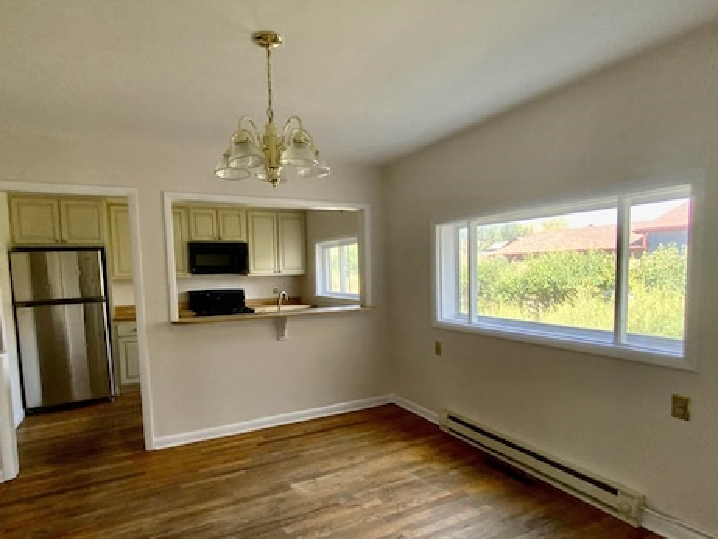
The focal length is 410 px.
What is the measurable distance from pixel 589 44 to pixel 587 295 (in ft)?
4.38

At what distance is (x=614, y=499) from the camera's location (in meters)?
2.31

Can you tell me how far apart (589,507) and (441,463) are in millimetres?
884

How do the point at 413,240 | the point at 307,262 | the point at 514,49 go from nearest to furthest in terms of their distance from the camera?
the point at 514,49 → the point at 413,240 → the point at 307,262

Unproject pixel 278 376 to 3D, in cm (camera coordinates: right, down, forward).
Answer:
(-75, 98, 361)

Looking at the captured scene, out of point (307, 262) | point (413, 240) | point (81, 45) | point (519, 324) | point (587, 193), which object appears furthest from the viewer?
point (307, 262)

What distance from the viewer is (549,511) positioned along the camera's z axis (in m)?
2.33

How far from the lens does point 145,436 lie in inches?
119

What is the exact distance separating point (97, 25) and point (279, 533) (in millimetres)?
2512

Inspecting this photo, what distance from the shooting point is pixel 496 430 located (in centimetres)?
306

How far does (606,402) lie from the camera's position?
2.43m

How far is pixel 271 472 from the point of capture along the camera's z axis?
2.71 metres

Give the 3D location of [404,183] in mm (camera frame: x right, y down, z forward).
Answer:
(386, -774, 3948)

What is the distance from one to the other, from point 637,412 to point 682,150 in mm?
1319

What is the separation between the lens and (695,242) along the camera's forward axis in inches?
83.0

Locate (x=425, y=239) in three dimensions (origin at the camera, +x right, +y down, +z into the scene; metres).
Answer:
(0.56, -0.25, 3.72)

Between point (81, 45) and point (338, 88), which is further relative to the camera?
point (338, 88)

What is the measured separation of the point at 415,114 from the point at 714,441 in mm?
2389

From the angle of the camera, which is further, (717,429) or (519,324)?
(519,324)

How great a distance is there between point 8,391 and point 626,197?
405cm

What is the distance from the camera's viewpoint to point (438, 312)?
11.9 ft

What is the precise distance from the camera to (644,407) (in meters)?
2.27
